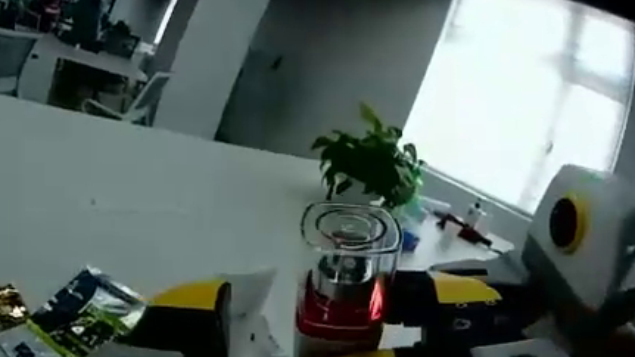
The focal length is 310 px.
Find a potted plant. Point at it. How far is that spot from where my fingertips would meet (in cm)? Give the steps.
Where the fingertips would meet: pixel (321, 256), depth ≈ 12.4 cm
Potted plant: pixel (369, 164), depth ≈ 103.0 cm
Ahead = object depth − fingertip depth = 103.0 − 12.4 = 90.6 cm
Right of the fingertips ≈ 14.1 cm
Down from the fingertips ≈ 4.4 cm
Distance = √(ahead² + right² + down²) = √(90.6² + 14.1² + 4.4²) = 91.8 cm
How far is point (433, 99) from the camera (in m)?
2.54
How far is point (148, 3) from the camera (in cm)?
476.6
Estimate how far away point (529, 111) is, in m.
2.02
